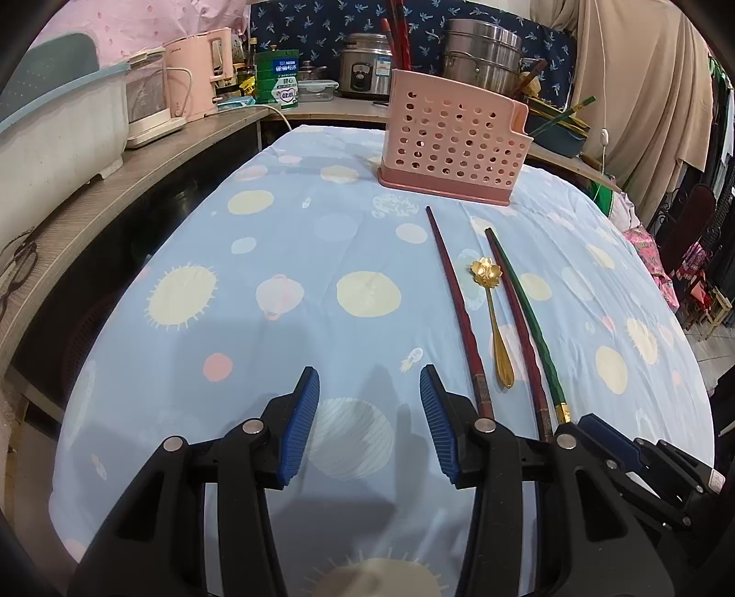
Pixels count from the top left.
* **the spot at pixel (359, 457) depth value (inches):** 5.0
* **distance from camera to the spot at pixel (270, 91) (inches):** 22.5
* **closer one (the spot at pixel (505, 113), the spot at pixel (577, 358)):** spot at pixel (577, 358)
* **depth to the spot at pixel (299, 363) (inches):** 6.3
